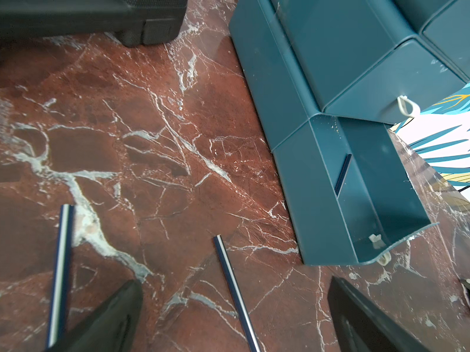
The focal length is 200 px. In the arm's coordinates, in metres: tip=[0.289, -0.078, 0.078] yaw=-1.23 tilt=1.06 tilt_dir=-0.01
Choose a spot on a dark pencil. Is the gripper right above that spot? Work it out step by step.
Dark pencil: at (342, 176)
Spot straight below the gripper: (187, 286)
Error right in the image ≈ 0.216 m
Error up in the image ≈ 0.134 m
Image right, in the arm's axes = (cos(yaw), sin(yaw)) = (cos(-1.23), sin(-1.23)) = (0.334, -0.942)
Image up, in the arm's axes = (-sin(yaw), cos(yaw)) = (0.942, 0.334)
Move = error right * image right + error up * image up = 0.216 * (0.334, -0.942) + 0.134 * (0.942, 0.334) = (0.198, -0.159) m
Target = tip + move = (0.289, -0.078) + (0.198, -0.159) = (0.487, -0.237) m
Length of the move = sqrt(0.198^2 + (-0.159)^2) = 0.254 m
Lined up (within 0.02 m)? 0.254 >= 0.02, so no
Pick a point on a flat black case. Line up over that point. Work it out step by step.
Flat black case: at (69, 18)
Spot straight below the gripper: (187, 286)
Error right in the image ≈ -0.117 m
Error up in the image ≈ 0.159 m
Image right, in the arm's axes = (cos(yaw), sin(yaw)) = (cos(-1.23), sin(-1.23)) = (0.334, -0.942)
Image up, in the arm's axes = (-sin(yaw), cos(yaw)) = (0.942, 0.334)
Move = error right * image right + error up * image up = -0.117 * (0.334, -0.942) + 0.159 * (0.942, 0.334) = (0.111, 0.163) m
Target = tip + move = (0.289, -0.078) + (0.111, 0.163) = (0.400, 0.085) m
Length of the move = sqrt(0.111^2 + 0.163^2) = 0.197 m
Lined up before moving (within 0.02 m)? 0.197 >= 0.02, so no
